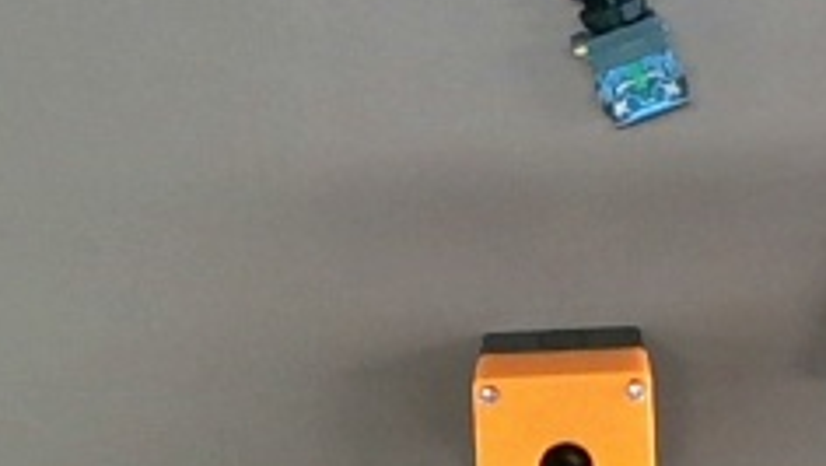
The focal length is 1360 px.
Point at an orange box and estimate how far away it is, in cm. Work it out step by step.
Position in the image: (561, 401)
Edges: (478, 448), (653, 440)
Apparent size = √((653 − 478)² + (448 − 440)²) = 175 px
Real size ≈ 7.0 cm
Distance = focal length × real size / apparent size = 1360 × 7.0 / 175 = 54.4 cm
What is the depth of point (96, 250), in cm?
58.8
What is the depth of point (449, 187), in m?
0.59
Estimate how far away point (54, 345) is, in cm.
59.4
